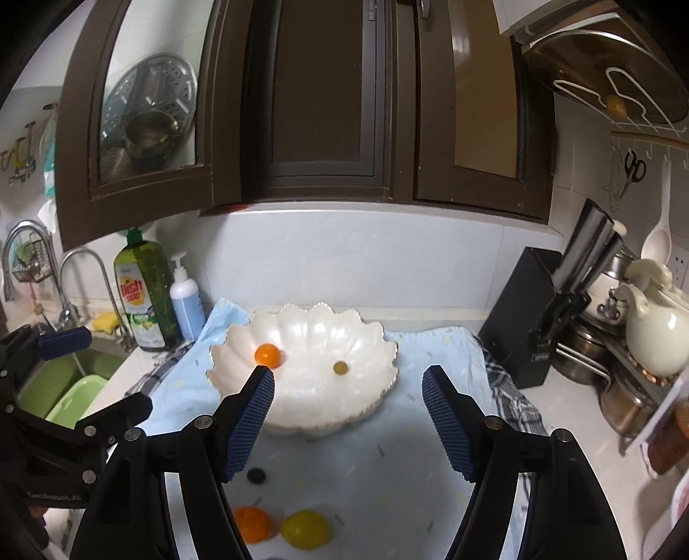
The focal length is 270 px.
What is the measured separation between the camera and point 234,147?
387 millimetres

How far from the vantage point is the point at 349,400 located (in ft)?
1.19

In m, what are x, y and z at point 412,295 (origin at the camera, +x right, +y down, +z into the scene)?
(0.127, -0.003, 0.513)

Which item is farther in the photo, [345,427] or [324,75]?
[324,75]

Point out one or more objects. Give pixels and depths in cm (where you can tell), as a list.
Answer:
- green dish-soap bottle (144, 293): 38.3 cm
- small yellow-brown fruit (340, 368): 41.5 cm
- light blue cloth (387, 482): 25.3 cm
- yellow fruit (304, 534)
- orange mandarin (268, 355): 41.3 cm
- white pump bottle (187, 301): 43.7 cm

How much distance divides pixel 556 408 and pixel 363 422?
0.34 m

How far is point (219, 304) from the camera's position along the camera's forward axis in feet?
1.64

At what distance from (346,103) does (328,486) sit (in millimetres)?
685

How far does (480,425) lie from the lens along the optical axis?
2.85 inches

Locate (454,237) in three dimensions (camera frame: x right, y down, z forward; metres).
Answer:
(0.197, -0.110, 0.458)

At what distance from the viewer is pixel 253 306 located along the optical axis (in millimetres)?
521

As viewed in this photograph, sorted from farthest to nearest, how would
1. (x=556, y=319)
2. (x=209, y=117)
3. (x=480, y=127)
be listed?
(x=480, y=127) > (x=209, y=117) > (x=556, y=319)

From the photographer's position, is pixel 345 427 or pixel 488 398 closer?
pixel 345 427

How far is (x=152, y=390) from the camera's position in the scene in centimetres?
34.3

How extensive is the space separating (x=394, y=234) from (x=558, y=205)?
0.43 metres

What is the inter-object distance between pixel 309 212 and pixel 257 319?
0.21 meters

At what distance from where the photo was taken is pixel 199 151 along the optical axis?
35.1 cm

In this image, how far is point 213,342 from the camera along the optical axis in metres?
0.48
